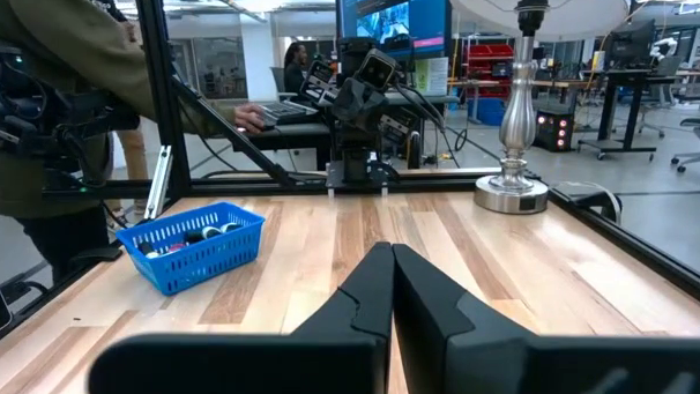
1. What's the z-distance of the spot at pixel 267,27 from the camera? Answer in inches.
175.0 in.
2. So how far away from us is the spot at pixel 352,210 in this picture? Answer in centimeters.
68.3 cm.
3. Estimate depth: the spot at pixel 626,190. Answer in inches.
132.1 in.
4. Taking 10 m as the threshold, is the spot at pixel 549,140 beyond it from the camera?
No.
